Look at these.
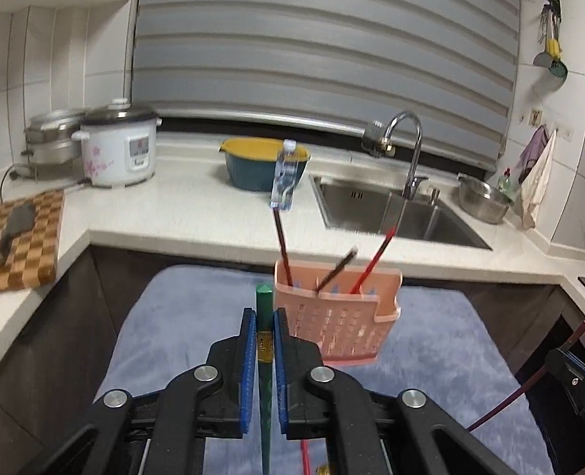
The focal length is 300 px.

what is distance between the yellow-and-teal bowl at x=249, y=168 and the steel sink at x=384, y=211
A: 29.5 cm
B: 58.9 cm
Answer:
B
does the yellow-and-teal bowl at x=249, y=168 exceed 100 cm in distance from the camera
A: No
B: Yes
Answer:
A
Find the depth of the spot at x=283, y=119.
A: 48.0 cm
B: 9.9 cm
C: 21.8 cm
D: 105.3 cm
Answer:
D
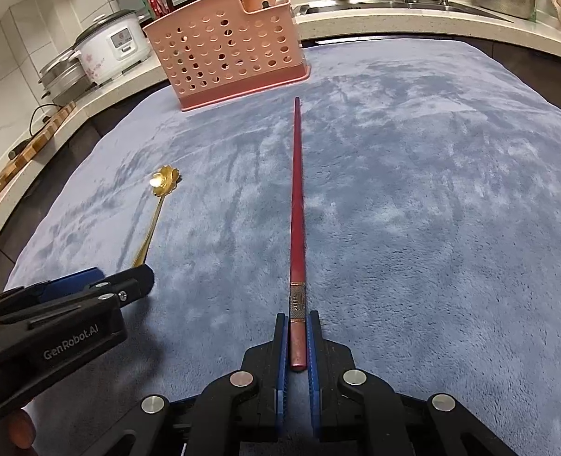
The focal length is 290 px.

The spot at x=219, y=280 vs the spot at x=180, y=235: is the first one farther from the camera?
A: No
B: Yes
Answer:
A
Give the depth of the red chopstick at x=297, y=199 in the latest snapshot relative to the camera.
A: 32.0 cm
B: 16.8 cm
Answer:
B
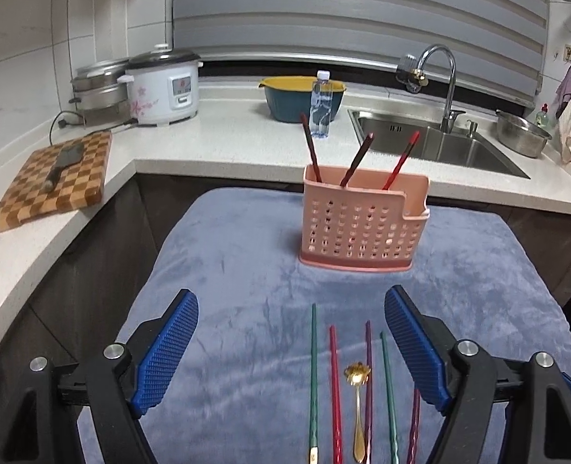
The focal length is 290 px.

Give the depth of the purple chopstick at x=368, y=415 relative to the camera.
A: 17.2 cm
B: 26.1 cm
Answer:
B
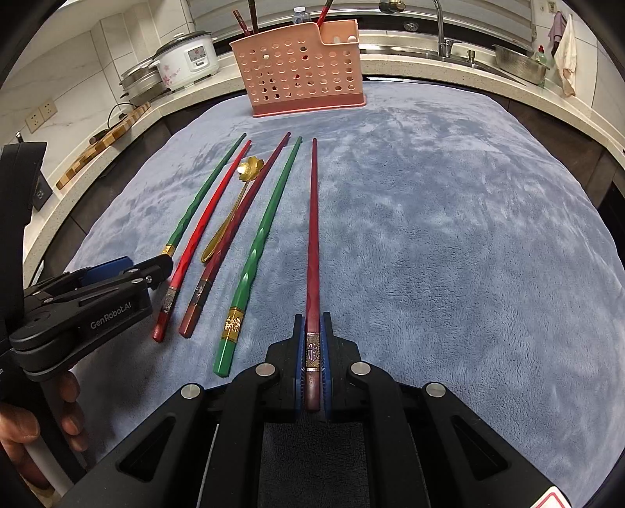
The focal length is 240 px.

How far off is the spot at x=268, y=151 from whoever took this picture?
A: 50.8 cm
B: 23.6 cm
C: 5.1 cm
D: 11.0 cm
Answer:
B
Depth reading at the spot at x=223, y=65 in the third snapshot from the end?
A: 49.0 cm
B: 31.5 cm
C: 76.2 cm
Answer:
B
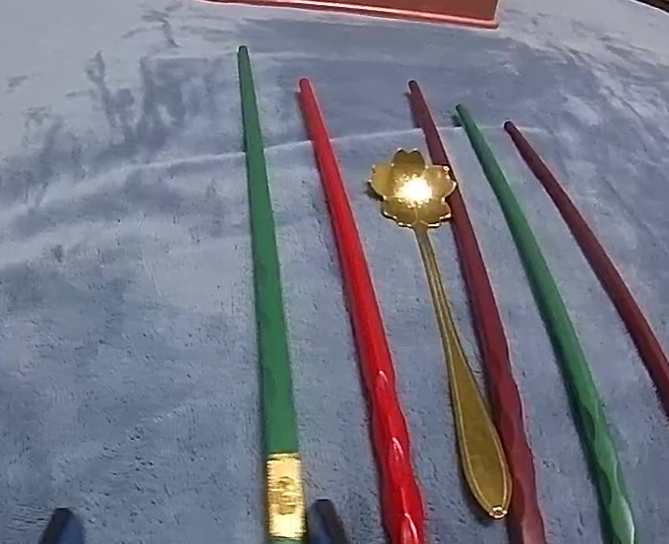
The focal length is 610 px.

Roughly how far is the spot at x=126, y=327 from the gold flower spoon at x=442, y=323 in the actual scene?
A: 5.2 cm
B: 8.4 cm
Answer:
B
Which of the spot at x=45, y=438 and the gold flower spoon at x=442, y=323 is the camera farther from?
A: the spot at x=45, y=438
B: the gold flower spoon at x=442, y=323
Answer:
B
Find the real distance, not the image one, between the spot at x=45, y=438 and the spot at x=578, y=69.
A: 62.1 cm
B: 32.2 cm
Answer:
B
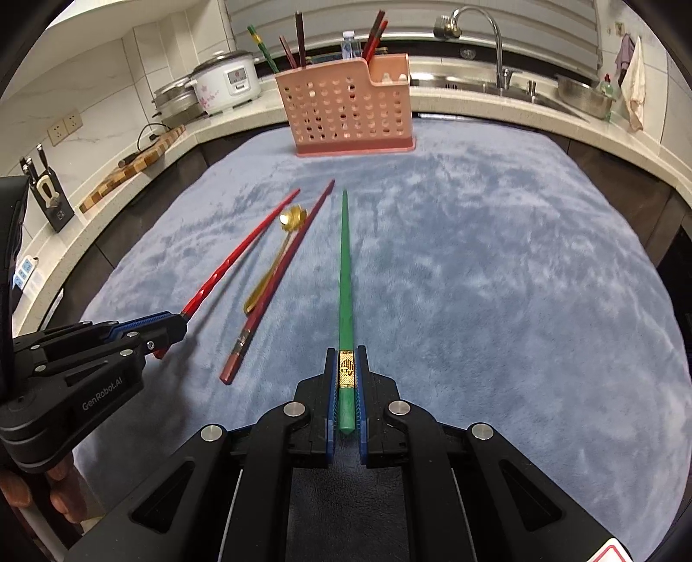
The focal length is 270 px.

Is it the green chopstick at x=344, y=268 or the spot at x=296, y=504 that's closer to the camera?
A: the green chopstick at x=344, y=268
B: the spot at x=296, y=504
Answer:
B
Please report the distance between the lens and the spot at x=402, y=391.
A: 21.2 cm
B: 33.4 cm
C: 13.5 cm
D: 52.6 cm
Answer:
C
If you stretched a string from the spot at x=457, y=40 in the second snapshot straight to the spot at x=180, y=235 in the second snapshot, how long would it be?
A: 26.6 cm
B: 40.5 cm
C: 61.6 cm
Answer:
C
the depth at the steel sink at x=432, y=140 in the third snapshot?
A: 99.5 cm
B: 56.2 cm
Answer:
A
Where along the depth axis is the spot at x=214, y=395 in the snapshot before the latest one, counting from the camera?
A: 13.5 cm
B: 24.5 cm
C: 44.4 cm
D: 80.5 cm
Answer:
A
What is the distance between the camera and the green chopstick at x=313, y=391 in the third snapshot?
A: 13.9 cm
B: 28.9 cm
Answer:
B
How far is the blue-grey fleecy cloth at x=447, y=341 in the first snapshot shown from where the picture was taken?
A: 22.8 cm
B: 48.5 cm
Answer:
B
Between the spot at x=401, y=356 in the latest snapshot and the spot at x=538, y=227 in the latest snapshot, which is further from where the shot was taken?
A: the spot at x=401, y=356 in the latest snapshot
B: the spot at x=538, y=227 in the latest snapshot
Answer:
B
